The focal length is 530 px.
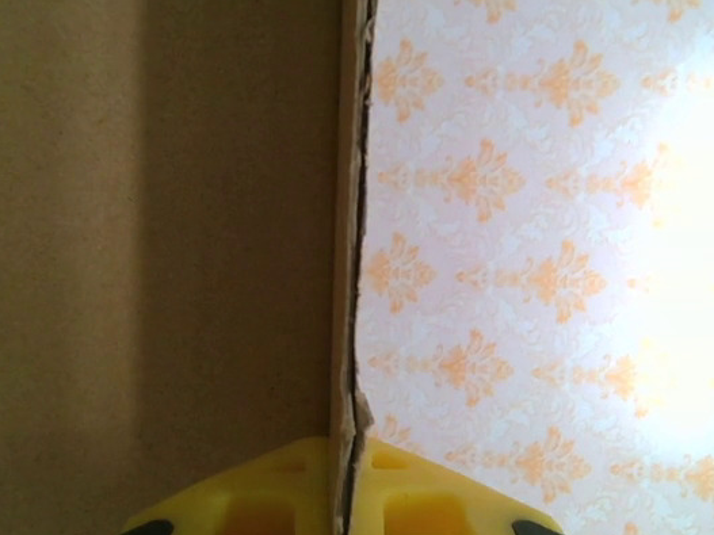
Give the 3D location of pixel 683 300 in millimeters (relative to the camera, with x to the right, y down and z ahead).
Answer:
(239, 24, 392)

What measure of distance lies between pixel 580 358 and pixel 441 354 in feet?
0.340

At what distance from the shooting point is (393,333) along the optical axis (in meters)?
0.411

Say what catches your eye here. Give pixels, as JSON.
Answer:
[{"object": "panel", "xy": [105, 216]}]

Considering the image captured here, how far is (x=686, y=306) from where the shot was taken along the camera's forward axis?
0.393 meters

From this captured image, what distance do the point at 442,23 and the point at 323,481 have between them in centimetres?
38.2

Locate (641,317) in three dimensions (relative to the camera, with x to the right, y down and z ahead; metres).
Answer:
(0.210, 0.037, 0.396)

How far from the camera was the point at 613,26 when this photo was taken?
1.244 feet

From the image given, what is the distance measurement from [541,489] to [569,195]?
226mm

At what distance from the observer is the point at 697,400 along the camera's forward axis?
15.68 inches

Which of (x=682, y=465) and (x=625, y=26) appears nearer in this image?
(x=625, y=26)

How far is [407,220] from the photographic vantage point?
40.2cm

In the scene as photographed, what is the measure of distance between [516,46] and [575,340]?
0.724 ft

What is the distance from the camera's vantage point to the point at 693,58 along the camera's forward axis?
37.7 centimetres

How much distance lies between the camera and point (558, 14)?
1.250ft

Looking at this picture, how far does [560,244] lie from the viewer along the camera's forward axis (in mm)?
395

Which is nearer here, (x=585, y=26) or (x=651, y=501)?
(x=585, y=26)
